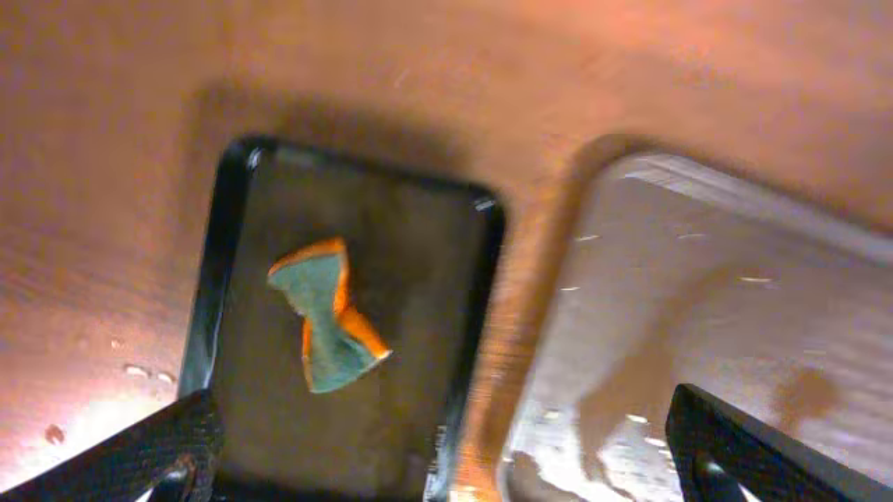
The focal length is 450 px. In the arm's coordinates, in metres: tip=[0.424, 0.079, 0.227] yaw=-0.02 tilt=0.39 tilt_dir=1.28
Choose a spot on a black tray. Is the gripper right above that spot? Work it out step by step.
Black tray: at (405, 251)
Spot straight below the gripper: (410, 272)
Gap right in the picture ~ -0.003 m
Gap up in the picture ~ 0.016 m
Picture right, in the arm's axes = (cos(yaw), sin(yaw)) = (cos(-0.02), sin(-0.02)) = (1.000, -0.020)
Picture up, in the arm's axes = (-sin(yaw), cos(yaw)) = (0.020, 1.000)
Move = gap right * picture right + gap up * picture up = -0.003 * (1.000, -0.020) + 0.016 * (0.020, 1.000) = (-0.003, 0.016) m
Target = tip + move = (0.424, 0.079) + (-0.003, 0.016) = (0.421, 0.095) m
Distance to move = sqrt((-0.003)**2 + 0.016**2) = 0.016 m
Lined up (within 0.02 m)? 0.016 < 0.02, so yes
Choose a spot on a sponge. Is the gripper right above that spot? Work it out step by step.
Sponge: at (328, 335)
Spot straight below the gripper: (410, 272)
Gap right in the picture ~ -0.055 m
Gap up in the picture ~ -0.038 m
Picture right, in the arm's axes = (cos(yaw), sin(yaw)) = (cos(-0.02), sin(-0.02)) = (1.000, -0.020)
Picture up, in the arm's axes = (-sin(yaw), cos(yaw)) = (0.020, 1.000)
Move = gap right * picture right + gap up * picture up = -0.055 * (1.000, -0.020) + (-0.038) * (0.020, 1.000) = (-0.056, -0.037) m
Target = tip + move = (0.424, 0.079) + (-0.056, -0.037) = (0.368, 0.042) m
Distance to move = sqrt((-0.056)**2 + (-0.037)**2) = 0.067 m
Lined up (within 0.02 m)? 0.067 >= 0.02, so no
